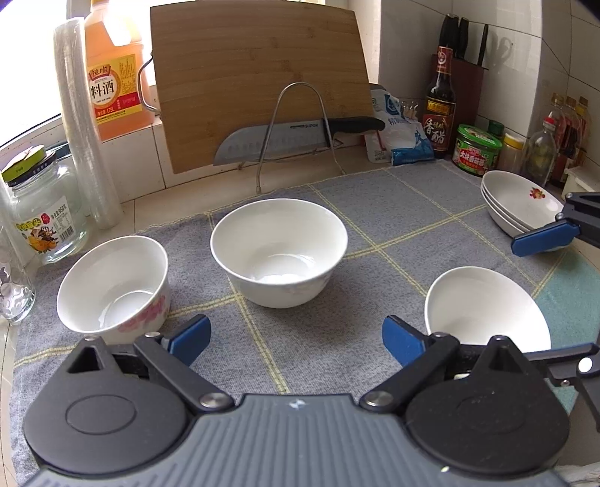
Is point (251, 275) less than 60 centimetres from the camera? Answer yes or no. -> Yes.
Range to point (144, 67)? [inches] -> 10.4 inches.
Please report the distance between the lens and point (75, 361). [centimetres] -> 6.5 centimetres.
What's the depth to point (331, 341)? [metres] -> 0.213 metres.
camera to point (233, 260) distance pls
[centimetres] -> 24.1 centimetres.
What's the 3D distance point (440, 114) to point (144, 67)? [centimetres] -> 53.1 centimetres.
